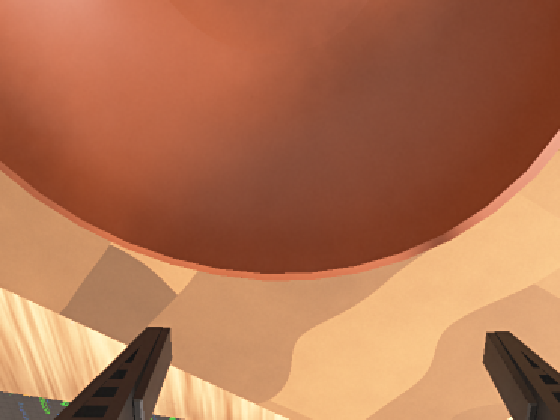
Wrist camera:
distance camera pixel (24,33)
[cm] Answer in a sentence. That's 19.4 cm.
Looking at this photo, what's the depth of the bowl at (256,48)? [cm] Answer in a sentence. The depth is 20.7 cm.
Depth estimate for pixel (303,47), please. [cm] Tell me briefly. About 20.4 cm from the camera.
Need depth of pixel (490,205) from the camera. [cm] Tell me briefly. Maybe 17.1 cm.
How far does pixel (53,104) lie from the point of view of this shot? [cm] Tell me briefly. Maybe 20.2 cm.
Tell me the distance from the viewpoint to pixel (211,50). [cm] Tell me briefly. 20.9 cm or so.
